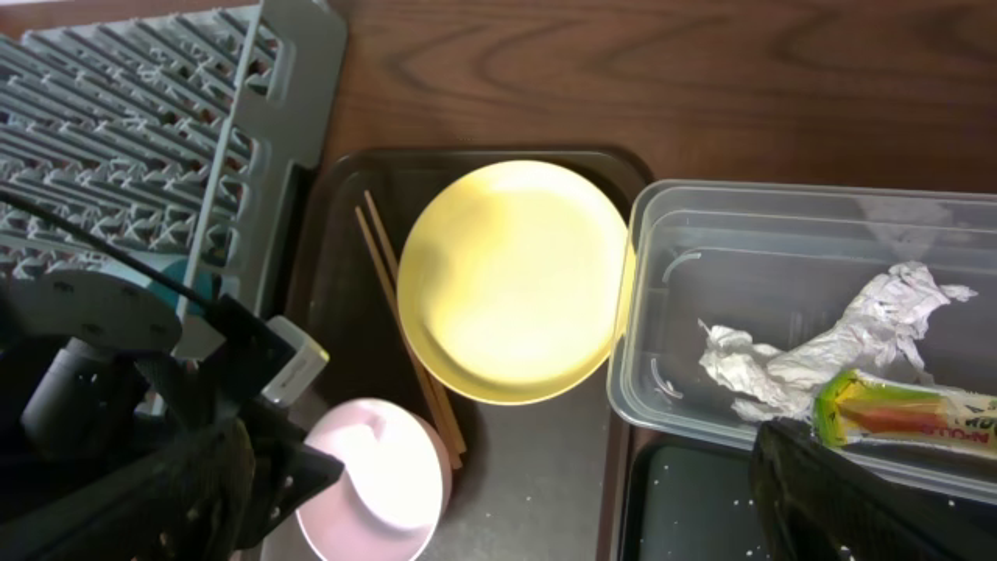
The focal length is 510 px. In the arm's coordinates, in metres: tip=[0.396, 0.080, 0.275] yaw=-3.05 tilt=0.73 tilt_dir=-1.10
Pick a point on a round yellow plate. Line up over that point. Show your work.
Round yellow plate: at (510, 270)
Spot straight below the gripper: (623, 419)
Offset right in the picture ≈ -0.082 m
Offset up in the picture ≈ 0.112 m
Picture right, in the arm's axes = (cos(yaw), sin(yaw)) = (cos(-3.05), sin(-3.05)) = (-0.996, -0.091)
Picture up, in the arm's axes = (-sin(yaw), cos(yaw)) = (0.091, -0.996)
Move = offset right · picture right + offset up · picture up = -0.082 · (-0.996, -0.091) + 0.112 · (0.091, -0.996) = (0.092, -0.104) m
New position = tip + move = (0.396, 0.080) + (0.092, -0.104) = (0.488, -0.024) m
Distance to move = √(0.092² + (-0.104)²) = 0.139 m
Lined up already (within 0.02 m)? 0.139 ≥ 0.02, so no
